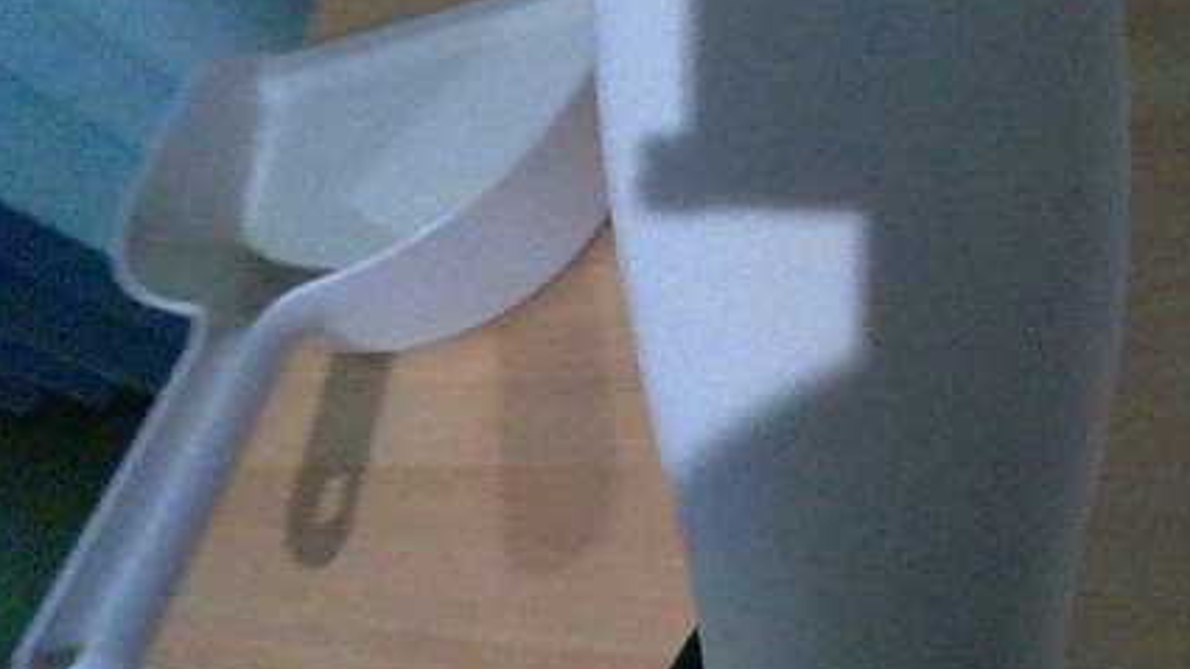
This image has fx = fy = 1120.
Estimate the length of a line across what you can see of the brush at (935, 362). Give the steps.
Actual size: about 3.2 cm
Endpoints: (644, 386), (1115, 348)
Apparent size = sqrt((1115 - 644)^2 + (386 - 348)^2) = 473 px
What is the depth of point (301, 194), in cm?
44.5
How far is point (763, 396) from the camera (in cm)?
7.0
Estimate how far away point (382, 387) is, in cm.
40.1
